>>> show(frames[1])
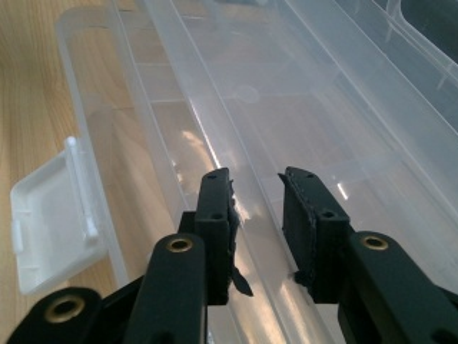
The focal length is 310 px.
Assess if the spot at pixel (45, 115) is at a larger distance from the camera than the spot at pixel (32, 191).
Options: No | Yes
Yes
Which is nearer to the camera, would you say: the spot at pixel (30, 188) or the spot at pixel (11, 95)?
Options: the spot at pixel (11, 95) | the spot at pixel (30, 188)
the spot at pixel (30, 188)
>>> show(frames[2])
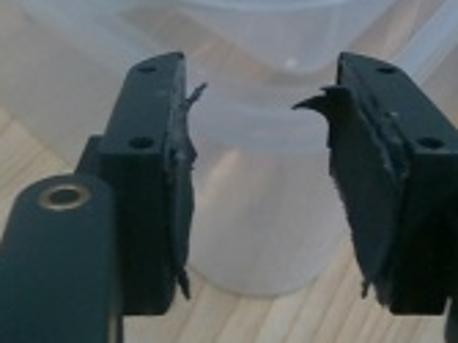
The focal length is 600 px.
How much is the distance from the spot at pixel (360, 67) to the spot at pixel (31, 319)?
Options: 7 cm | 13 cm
7 cm
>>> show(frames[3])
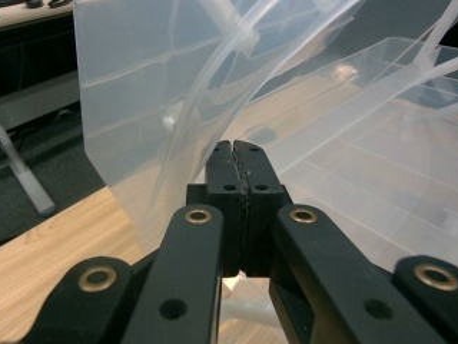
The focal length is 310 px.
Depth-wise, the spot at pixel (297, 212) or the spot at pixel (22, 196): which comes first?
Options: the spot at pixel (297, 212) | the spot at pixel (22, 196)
the spot at pixel (297, 212)
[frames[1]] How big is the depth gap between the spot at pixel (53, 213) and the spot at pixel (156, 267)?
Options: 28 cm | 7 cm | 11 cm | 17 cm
11 cm
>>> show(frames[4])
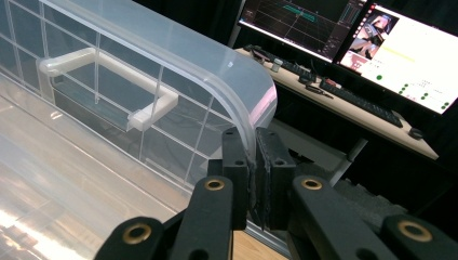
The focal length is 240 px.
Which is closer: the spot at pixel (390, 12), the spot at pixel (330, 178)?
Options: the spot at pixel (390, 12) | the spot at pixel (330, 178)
the spot at pixel (390, 12)
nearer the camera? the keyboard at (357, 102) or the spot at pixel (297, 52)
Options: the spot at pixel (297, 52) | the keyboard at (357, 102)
the keyboard at (357, 102)
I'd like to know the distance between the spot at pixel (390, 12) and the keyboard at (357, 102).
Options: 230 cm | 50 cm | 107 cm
50 cm
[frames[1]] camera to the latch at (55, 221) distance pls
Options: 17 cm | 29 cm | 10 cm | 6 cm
17 cm
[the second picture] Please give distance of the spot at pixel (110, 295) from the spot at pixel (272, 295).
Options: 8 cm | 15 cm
15 cm
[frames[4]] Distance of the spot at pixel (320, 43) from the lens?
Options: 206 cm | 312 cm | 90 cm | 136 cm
136 cm
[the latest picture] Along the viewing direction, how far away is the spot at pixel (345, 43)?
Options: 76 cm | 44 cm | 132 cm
132 cm
